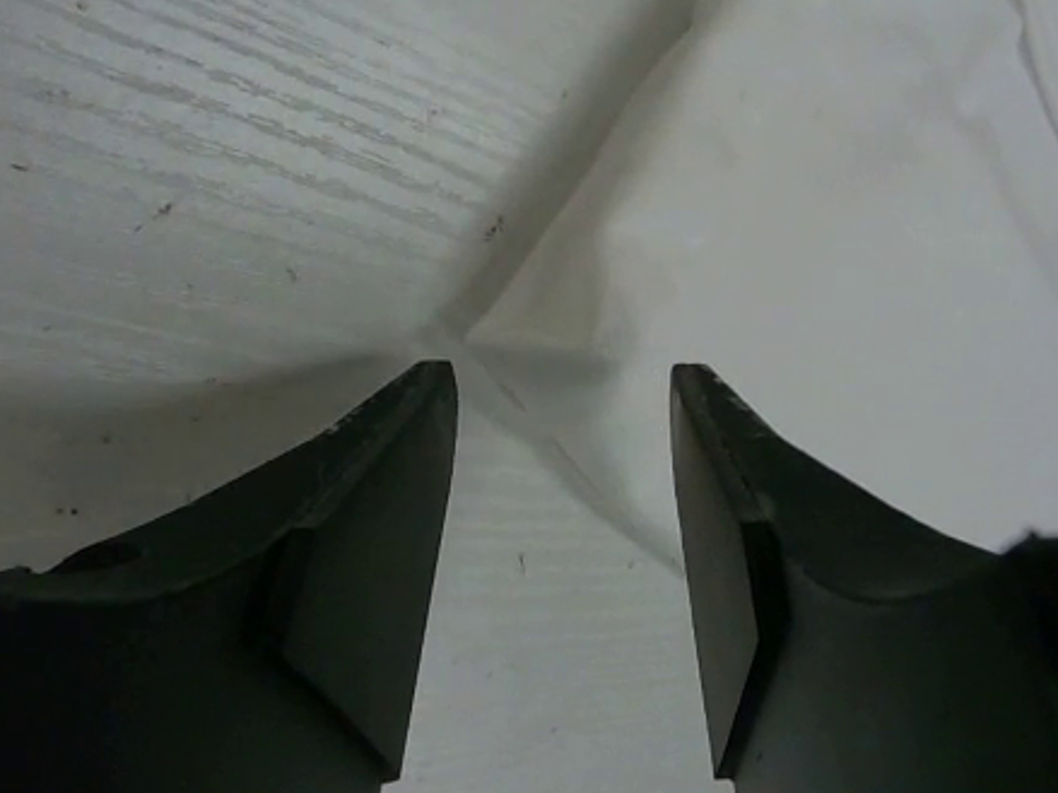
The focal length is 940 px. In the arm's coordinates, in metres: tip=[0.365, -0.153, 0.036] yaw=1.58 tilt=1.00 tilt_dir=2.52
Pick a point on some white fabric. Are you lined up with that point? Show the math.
White fabric: pixel (885, 194)
Going straight down, the gripper lands at: (479, 364)
Offset right in the image ≈ 0.126 m
Offset up in the image ≈ 0.027 m
Image right, in the arm's axes = (cos(yaw), sin(yaw)) = (cos(1.58), sin(1.58)) = (-0.009, 1.000)
Image up, in the arm's axes = (-sin(yaw), cos(yaw)) = (-1.000, -0.009)
Move = offset right · image right + offset up · image up = 0.126 · (-0.009, 1.000) + 0.027 · (-1.000, -0.009) = (-0.028, 0.126) m
New position = tip + move = (0.365, -0.153) + (-0.028, 0.126) = (0.337, -0.027) m
Length of the move = √((-0.028)² + 0.126²) = 0.129 m
Lined up (within 0.02 m)? 0.129 ≥ 0.02, so no
